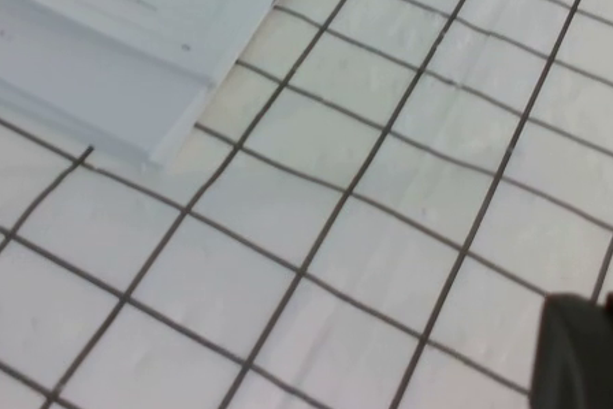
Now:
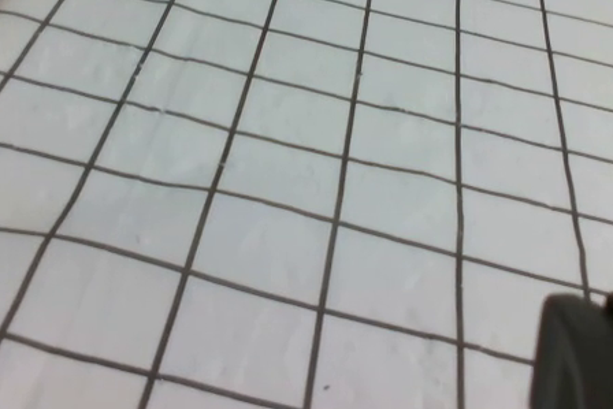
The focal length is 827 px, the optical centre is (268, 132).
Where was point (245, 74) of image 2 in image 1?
[546, 58]
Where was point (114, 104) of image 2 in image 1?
[414, 71]
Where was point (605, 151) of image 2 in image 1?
out of view
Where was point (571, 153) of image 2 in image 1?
out of view
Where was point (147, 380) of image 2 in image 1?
[418, 343]
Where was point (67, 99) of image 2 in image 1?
[373, 60]
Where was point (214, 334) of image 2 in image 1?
[482, 316]
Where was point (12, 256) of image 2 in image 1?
[315, 205]
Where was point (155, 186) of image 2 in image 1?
[444, 161]
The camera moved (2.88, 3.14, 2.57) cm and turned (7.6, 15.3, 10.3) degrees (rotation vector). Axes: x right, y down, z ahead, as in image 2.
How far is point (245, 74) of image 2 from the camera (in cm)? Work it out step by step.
Match in image 1: (546, 58)
Lens distortion: small
Without the rotation = (546, 58) rotated by (-7.6, -15.3, -10.3) degrees = (308, 142)
Parallax in y = 142 - 74 = 68 px
Pixels from centre = 142 - 132 = 10 px
Depth = (focal length * move down - pixels from centre * move ahead) / parallax = (827 * 3.14 - 10 * 2.57) / 68 = (2596.78 - 25.7) / 68 = 2571.08 / 68 = 37.8 cm
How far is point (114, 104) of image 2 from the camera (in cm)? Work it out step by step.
Match in image 1: (414, 71)
Lens distortion: small
Without the rotation = (414, 71) rotated by (-7.6, -15.3, -10.3) degrees = (189, 176)
Parallax in x = 189 - 114 = 75 px
Pixels from centre = 189 - 268 = -79 px
Depth = (focal length * move right - pixels from centre * move ahead) / parallax = (827 * 2.88 - (-79) * 2.57) / 75 = (2381.76 - (-203.03)) / 75 = 2584.79 / 75 = 34.5 cm
